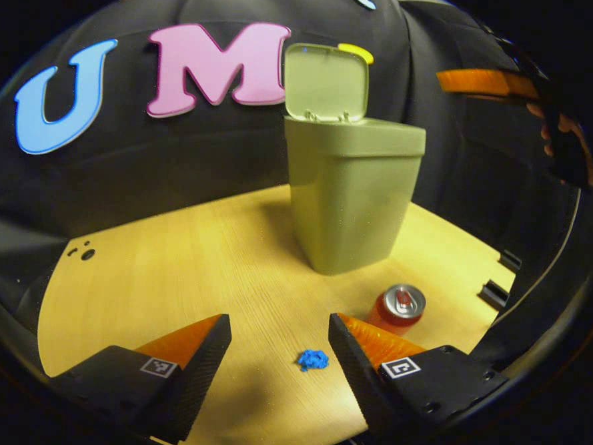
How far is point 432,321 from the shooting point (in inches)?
10.51

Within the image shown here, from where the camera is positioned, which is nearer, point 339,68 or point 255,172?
point 339,68

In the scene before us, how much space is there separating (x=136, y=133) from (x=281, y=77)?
387mm

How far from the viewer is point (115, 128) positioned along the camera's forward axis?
30.1 centimetres

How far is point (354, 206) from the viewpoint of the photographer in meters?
0.31

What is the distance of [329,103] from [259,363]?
1.737ft

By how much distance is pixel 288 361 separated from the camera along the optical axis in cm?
22.9

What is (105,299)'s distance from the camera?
266 mm

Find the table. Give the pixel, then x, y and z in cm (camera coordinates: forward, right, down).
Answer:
(168,257), at (40.5, -28.1, 8.7)

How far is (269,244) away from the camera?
0.46 m

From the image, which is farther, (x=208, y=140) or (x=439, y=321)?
(x=208, y=140)

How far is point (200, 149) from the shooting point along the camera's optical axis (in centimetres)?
47.3

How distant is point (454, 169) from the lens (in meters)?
0.68

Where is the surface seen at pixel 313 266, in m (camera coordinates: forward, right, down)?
(0.391, 0.033, 0.093)

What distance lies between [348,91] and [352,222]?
328 millimetres

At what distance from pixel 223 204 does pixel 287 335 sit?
0.48m

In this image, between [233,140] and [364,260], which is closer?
[364,260]

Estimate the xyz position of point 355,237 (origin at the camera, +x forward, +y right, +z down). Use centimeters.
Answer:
(34.5, 9.9, 2.8)
